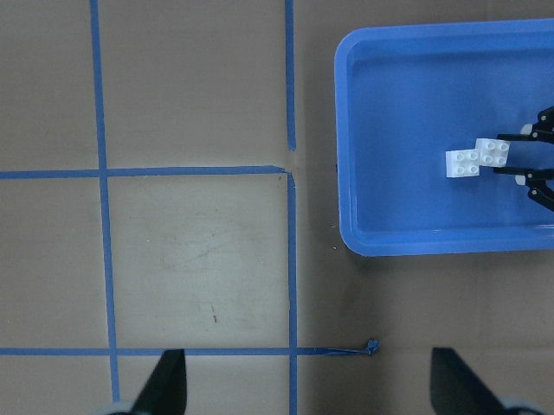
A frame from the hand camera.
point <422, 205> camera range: 50.4 cm.
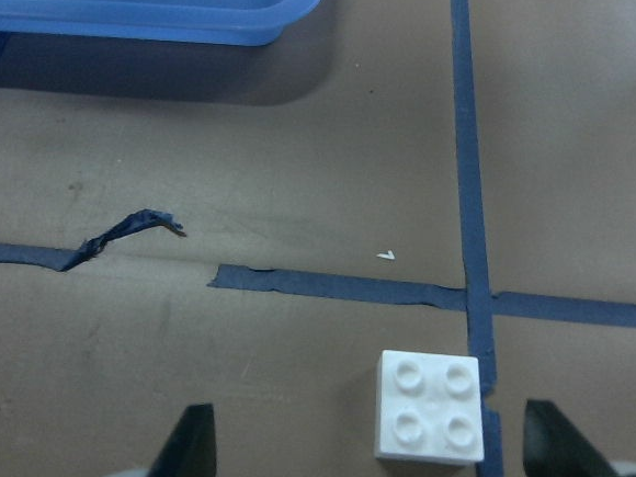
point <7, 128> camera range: 23.6 cm.
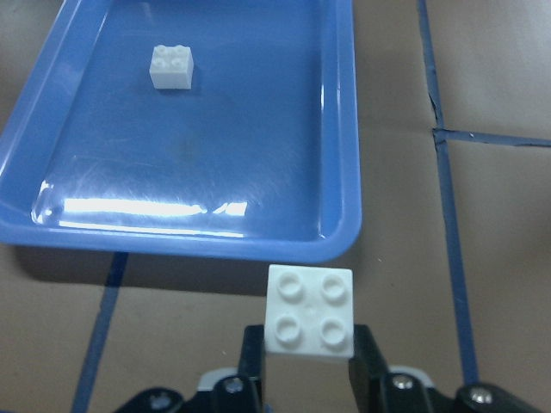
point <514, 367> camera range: 25.4 cm.
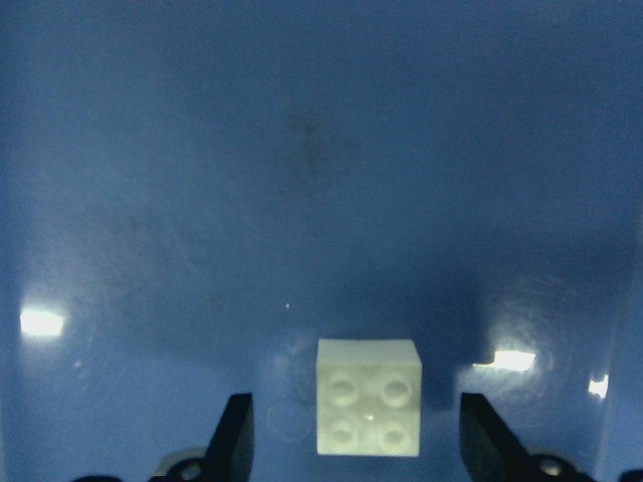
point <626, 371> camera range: 15.9 cm.
